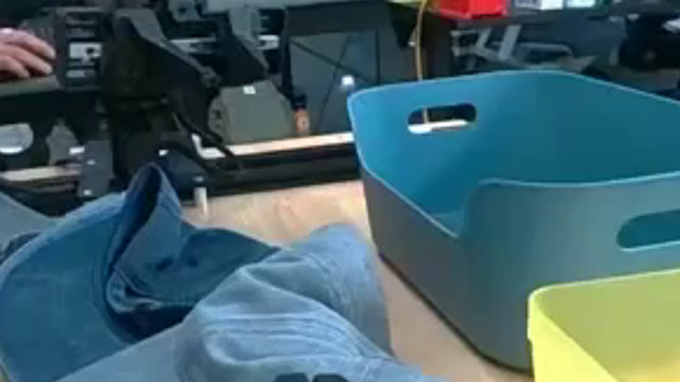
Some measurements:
<question>What distance separates the spot at (397, 146) from the camera in m?</question>
<answer>0.633</answer>
<question>What distance separates the spot at (563, 155) from the camera in m?</question>
<answer>0.640</answer>
<question>What distance separates the spot at (158, 50) from the camera in m?</question>
<answer>0.504</answer>
<question>What distance separates the spot at (479, 139) from the camera in m?</question>
<answer>0.658</answer>
